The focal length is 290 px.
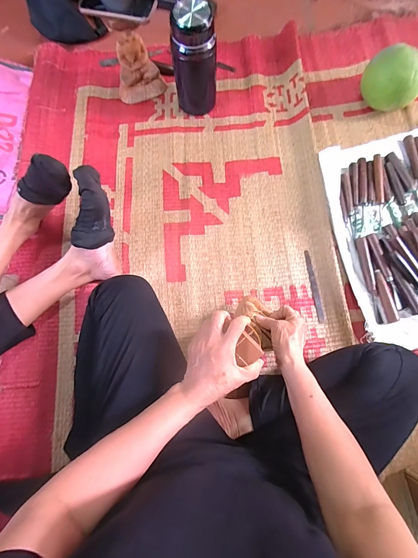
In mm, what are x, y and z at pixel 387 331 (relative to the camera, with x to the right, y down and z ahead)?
(370, 109, 604)

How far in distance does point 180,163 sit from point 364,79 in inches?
18.76

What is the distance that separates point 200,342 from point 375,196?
1.767ft

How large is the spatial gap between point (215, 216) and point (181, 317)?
9.72 inches

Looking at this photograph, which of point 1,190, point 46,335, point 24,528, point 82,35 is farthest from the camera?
point 82,35

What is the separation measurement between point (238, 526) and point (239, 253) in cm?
50.0

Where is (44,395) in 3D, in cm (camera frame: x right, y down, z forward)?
(-32.3, 22.8, 58.0)

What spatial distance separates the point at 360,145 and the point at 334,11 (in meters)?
0.433

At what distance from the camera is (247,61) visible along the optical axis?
778 mm

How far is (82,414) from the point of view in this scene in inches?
19.45

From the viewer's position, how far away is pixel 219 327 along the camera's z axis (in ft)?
1.436

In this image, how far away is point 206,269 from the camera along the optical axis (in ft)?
2.158

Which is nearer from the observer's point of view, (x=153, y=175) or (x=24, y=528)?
(x=24, y=528)

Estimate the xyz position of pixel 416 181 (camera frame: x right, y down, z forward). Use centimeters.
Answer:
(48.3, -22.8, 68.2)

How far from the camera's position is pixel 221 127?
74.9cm

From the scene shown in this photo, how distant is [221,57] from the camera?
78.6cm

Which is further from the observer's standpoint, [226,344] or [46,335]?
[46,335]

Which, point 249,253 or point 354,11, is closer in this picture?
point 249,253

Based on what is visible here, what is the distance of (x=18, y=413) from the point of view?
0.573 m

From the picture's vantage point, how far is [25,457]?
55.2cm

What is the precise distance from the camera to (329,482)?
1.121ft

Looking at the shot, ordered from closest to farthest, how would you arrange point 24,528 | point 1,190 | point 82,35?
point 24,528
point 1,190
point 82,35

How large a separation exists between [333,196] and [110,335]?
0.545 meters
